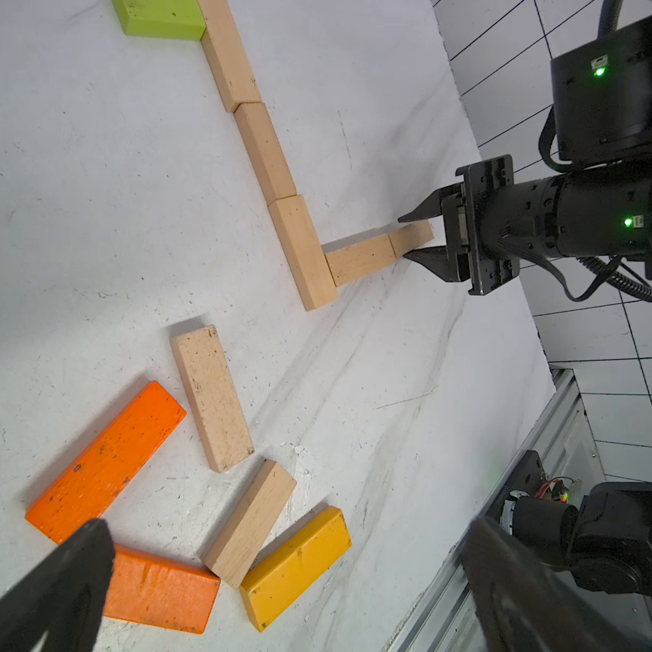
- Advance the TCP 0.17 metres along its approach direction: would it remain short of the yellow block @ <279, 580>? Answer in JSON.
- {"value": false}
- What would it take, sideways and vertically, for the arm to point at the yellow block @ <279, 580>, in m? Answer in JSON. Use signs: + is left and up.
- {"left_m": 0.00, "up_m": -0.17}
